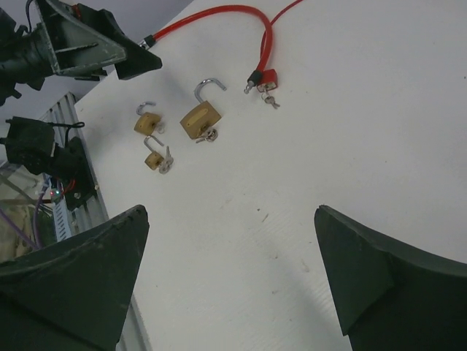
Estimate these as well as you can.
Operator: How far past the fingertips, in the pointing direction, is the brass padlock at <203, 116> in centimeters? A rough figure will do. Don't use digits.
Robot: thirty-three centimetres
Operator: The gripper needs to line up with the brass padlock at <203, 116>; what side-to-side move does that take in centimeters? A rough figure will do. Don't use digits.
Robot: six centimetres left
